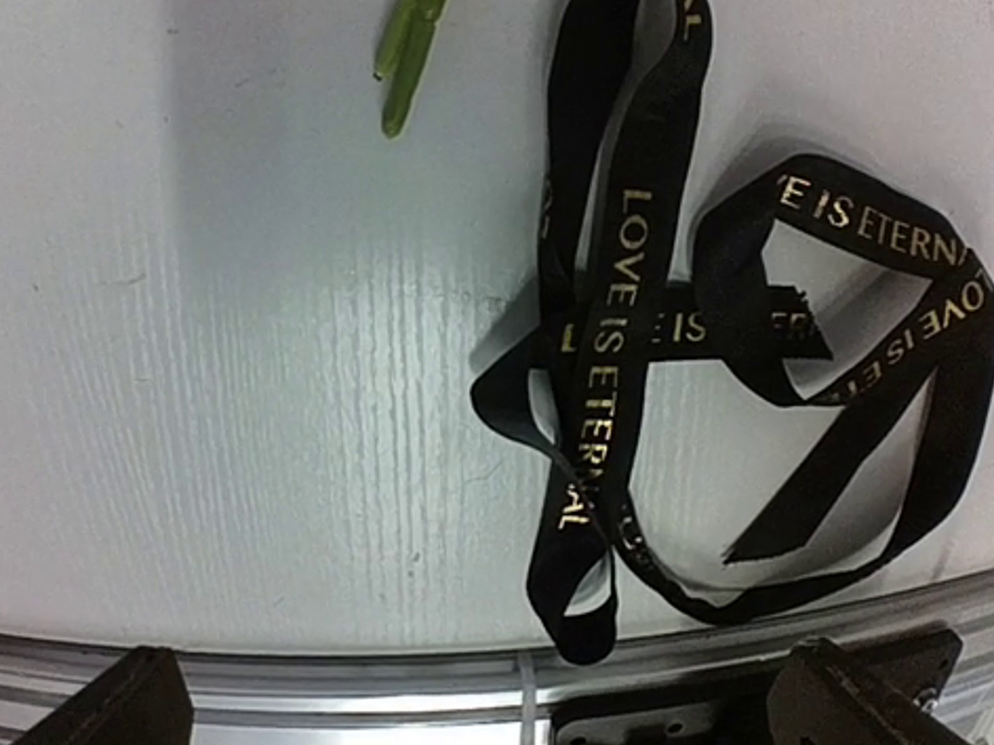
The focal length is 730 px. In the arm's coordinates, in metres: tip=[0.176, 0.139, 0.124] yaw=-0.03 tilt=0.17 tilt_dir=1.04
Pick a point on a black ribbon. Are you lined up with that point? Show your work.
Black ribbon: pixel (624, 318)
Where the gripper would land: (450, 364)
Error right in the image ≈ 0.052 m
Error up in the image ≈ 0.016 m
Image right, in the arm's axes = (cos(yaw), sin(yaw)) = (cos(-0.03), sin(-0.03)) = (1.000, -0.030)
Image up, in the arm's axes = (-sin(yaw), cos(yaw)) = (0.030, 1.000)
Move = error right × image right + error up × image up = 0.052 × (1.000, -0.030) + 0.016 × (0.030, 1.000) = (0.052, 0.014) m
Goal = tip + move = (0.176, 0.139) + (0.052, 0.014) = (0.228, 0.153) m
Distance to move = √(0.052² + 0.014²) = 0.054 m
Lined up (within 0.02 m)? 0.054 ≥ 0.02, so no
